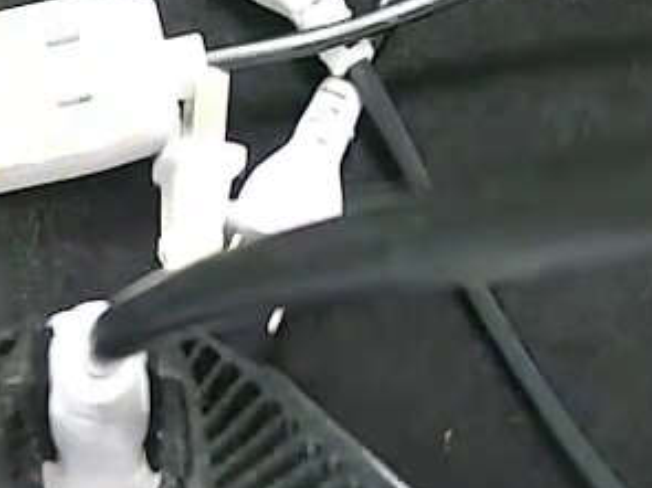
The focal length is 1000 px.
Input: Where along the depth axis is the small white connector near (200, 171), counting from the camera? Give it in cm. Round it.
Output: 18 centimetres.
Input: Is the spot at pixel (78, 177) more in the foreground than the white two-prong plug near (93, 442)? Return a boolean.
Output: False
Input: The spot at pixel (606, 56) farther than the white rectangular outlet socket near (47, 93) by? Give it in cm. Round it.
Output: 4 centimetres.
